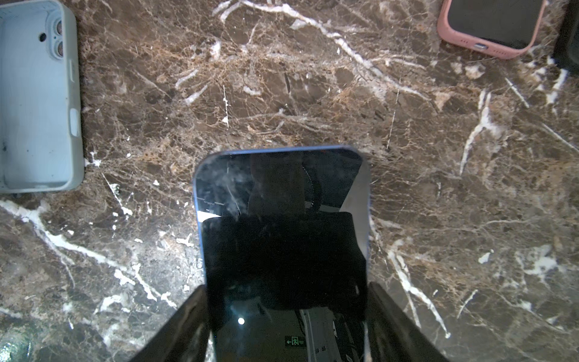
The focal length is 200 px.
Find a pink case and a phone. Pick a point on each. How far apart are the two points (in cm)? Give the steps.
Pink case: pixel (461, 39), depth ≈ 16.6 cm
Phone: pixel (282, 202), depth ≈ 9.0 cm
Offset across the image ≈ 18.6 cm
Depth offset = 16.6 - 9.0 = 7.6 cm
Distance = sqrt(offset across the image^2 + depth offset^2) = sqrt(18.6^2 + 7.6^2) = 20.1 cm
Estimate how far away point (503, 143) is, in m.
0.170
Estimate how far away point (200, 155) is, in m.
0.174
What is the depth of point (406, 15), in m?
0.175
